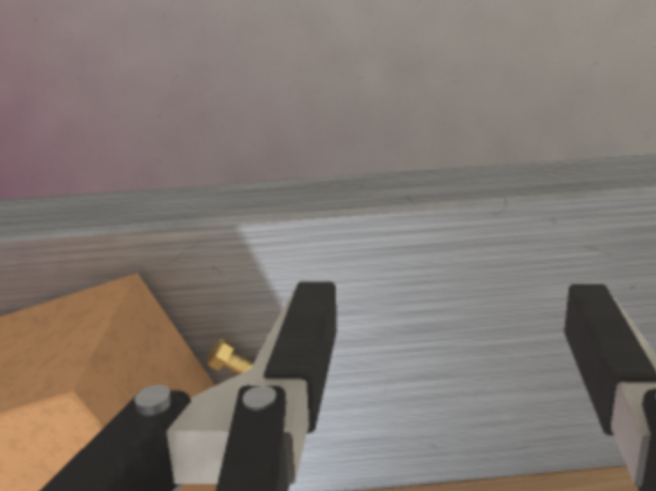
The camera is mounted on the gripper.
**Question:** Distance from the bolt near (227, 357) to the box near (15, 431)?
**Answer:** 7.0 cm

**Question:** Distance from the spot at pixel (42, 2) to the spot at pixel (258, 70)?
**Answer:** 30.2 cm

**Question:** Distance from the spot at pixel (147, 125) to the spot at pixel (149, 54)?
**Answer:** 11.5 cm

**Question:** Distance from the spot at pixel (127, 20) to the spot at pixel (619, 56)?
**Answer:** 73.1 cm

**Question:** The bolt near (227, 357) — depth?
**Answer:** 24.0 cm

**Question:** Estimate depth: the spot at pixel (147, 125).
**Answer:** 97.7 cm

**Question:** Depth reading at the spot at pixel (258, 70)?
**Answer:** 91.3 cm

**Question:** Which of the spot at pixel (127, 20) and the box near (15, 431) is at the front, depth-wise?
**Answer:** The box near (15, 431)

